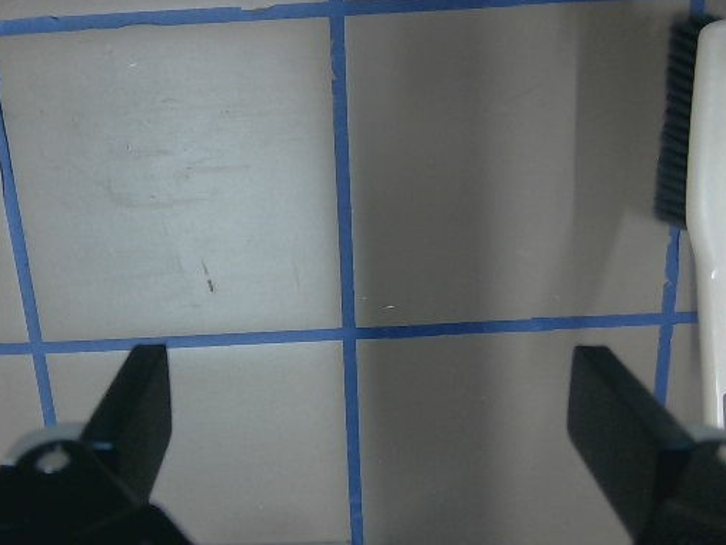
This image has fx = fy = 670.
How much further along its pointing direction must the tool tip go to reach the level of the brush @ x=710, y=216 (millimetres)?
266 mm
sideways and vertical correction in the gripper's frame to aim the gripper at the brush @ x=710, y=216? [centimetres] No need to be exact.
right: 23 cm, down: 3 cm
